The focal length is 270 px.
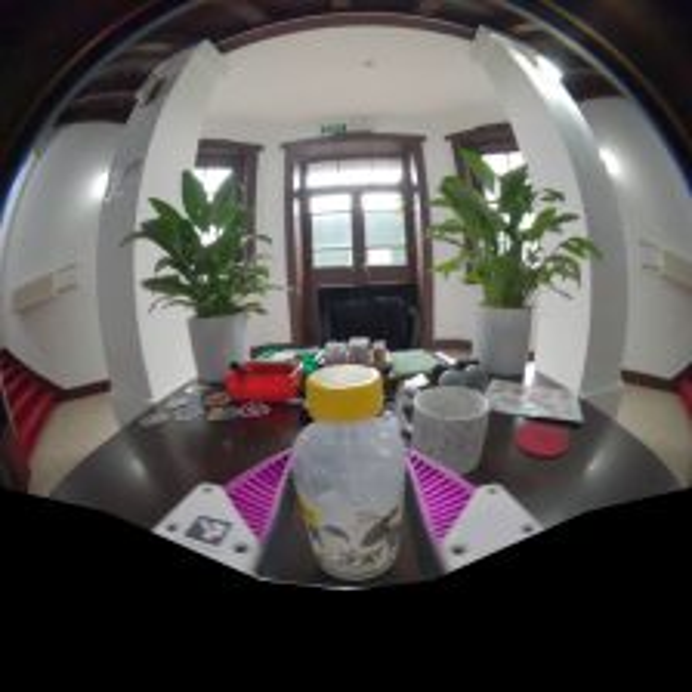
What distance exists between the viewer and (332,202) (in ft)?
10.950

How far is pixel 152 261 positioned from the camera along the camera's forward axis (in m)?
1.028

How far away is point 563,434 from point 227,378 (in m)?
0.596

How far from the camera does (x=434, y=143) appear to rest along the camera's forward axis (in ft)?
8.840

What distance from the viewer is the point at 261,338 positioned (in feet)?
11.623

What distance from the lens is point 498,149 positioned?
2308 millimetres

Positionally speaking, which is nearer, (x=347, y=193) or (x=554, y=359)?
(x=554, y=359)

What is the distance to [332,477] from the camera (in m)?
0.105

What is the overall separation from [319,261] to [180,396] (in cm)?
329.7

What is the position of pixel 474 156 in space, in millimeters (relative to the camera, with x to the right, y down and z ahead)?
(333, -495, 514)

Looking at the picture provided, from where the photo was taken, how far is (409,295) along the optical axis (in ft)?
3.603

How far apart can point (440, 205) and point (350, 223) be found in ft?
9.818

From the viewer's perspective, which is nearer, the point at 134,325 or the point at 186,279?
the point at 186,279

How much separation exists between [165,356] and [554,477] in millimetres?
1586

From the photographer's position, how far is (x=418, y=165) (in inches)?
110.69

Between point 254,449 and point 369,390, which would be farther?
point 254,449

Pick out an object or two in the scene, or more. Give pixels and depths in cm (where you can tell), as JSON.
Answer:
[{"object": "dark round table", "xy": [125, 458]}, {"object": "wooden door", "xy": [362, 223], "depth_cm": 338.1}, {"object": "clear plastic bottle", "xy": [347, 489]}, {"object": "white cup", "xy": [452, 424], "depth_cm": 24.5}]

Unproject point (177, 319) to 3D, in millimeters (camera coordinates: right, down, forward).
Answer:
(-970, -145, 1326)
